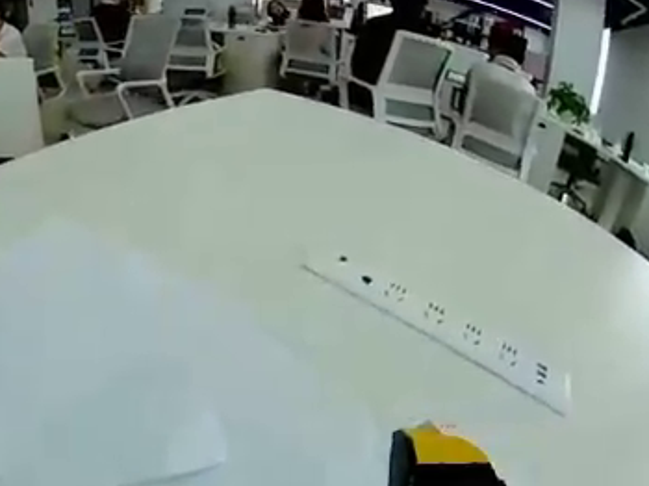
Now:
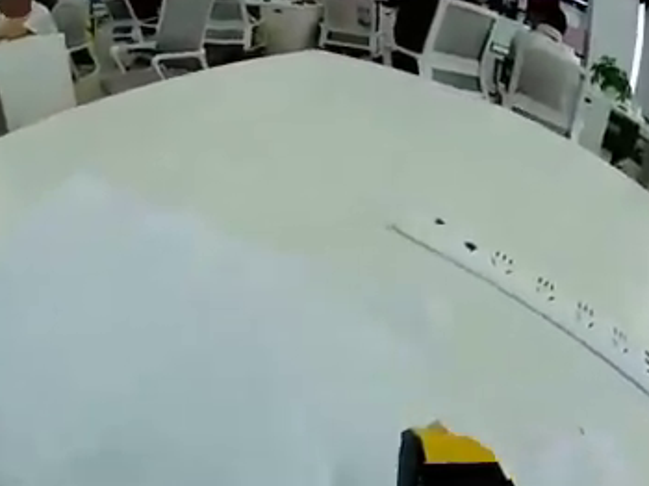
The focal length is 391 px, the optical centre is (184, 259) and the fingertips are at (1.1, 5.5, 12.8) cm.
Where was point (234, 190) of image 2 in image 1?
[177, 233]
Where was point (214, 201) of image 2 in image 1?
[161, 243]
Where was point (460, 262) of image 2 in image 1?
[356, 293]
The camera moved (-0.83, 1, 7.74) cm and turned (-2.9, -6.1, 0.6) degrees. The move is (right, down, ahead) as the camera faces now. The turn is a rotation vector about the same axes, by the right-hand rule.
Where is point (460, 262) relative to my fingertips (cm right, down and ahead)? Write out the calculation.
Same point in image 1: (356, 293)
Lens distortion: too large to triangulate
Depth by eye ≈ 21.8 cm
Right of the camera ≈ 18.9 cm
Down from the camera ≈ 0.2 cm
Offset = (right, down, depth) − fingertips = (18.9, 0.2, 21.8) − (1.1, 5.5, 12.8) = (17.8, -5.3, 9.0) cm
Between the fingers? no
